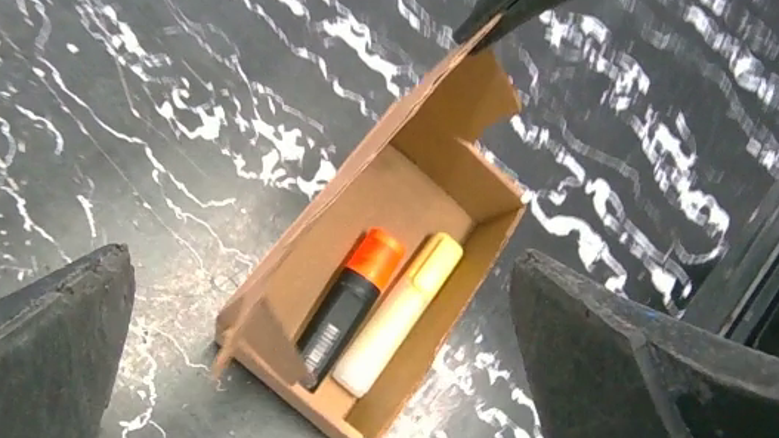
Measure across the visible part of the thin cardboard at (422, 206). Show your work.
True span ≈ 20.5 cm
Endpoints: (284, 398), (510, 85)
Span in pixels = √((510 − 284)² + (398 − 85)²) = 386 px
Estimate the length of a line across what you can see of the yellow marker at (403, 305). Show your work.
True span ≈ 11.4 cm
Endpoints: (344, 388), (451, 239)
Span in pixels = √((451 − 344)² + (388 − 239)²) = 183 px
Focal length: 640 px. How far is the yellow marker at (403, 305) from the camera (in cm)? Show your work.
Depth = focal length × true span / span in pixels = 640 × 11.4 / 183 = 39.9 cm
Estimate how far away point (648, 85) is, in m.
0.528
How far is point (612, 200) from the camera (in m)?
0.478
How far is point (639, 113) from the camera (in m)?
0.514
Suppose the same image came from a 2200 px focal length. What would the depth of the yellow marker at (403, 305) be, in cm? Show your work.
Depth = focal length × true span / span in pixels = 2200 × 11.4 / 183 = 137.0 cm
